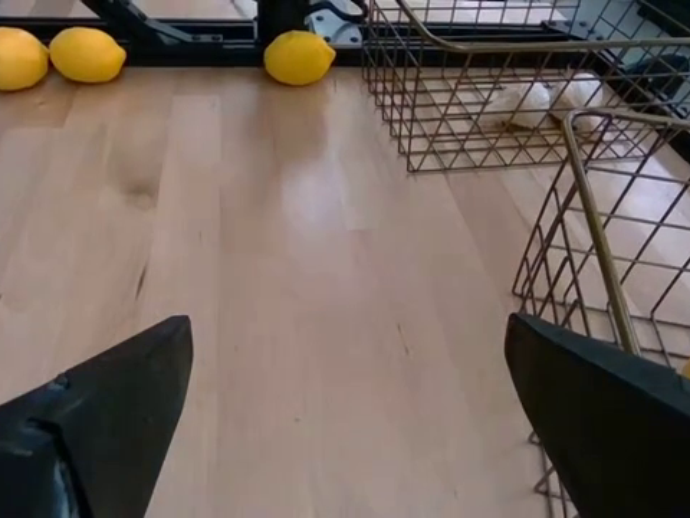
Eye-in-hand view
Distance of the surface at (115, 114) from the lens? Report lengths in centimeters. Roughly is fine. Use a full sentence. The depth of the surface at (115, 114) is 42cm.
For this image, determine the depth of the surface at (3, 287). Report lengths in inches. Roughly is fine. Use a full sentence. The distance between the lens and the surface at (3, 287) is 11in.
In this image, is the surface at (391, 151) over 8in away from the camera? yep
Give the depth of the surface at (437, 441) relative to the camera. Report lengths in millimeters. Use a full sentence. The surface at (437, 441) is at a depth of 256mm.
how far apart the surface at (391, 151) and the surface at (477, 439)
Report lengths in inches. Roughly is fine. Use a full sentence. From the surface at (391, 151) to the surface at (477, 439) it is 10in.
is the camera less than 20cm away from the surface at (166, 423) yep
